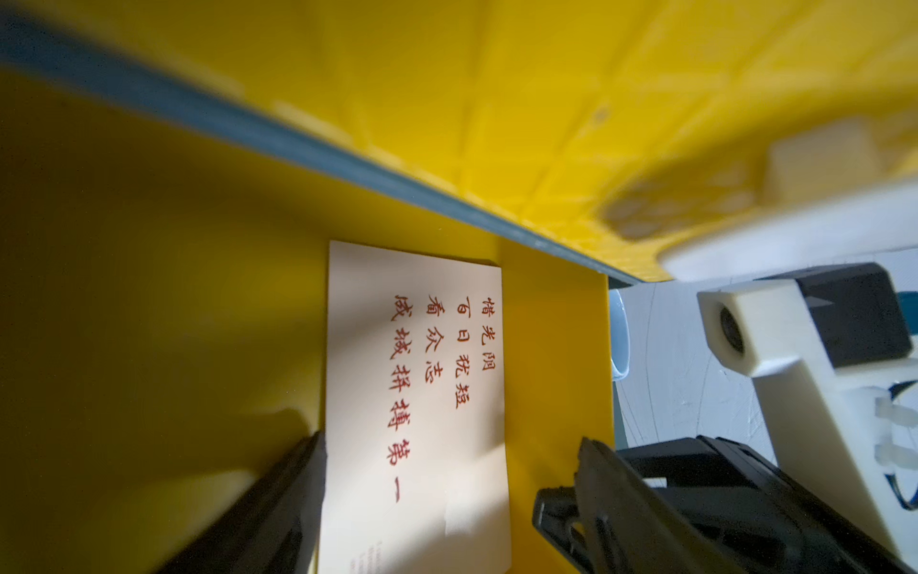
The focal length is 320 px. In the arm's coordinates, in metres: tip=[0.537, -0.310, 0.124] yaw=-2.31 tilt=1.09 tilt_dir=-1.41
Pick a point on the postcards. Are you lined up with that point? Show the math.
Postcards: at (417, 368)
Spot straight below the gripper: (391, 449)
Gap right in the picture ≈ 0.008 m
Gap up in the picture ≈ 0.027 m
Picture right, in the arm's axes = (cos(yaw), sin(yaw)) = (cos(-2.31), sin(-2.31)) = (-0.674, -0.739)
Picture up, in the arm's axes = (-sin(yaw), cos(yaw)) = (0.739, -0.674)
Move = gap right · picture right + gap up · picture up = 0.008 · (-0.674, -0.739) + 0.027 · (0.739, -0.674) = (0.015, -0.024) m
New position = tip + move = (0.537, -0.310) + (0.015, -0.024) = (0.552, -0.334) m
Length of the move = √(0.015² + (-0.024)²) = 0.028 m
Lined up (within 0.02 m)? 0.028 ≥ 0.02, so no
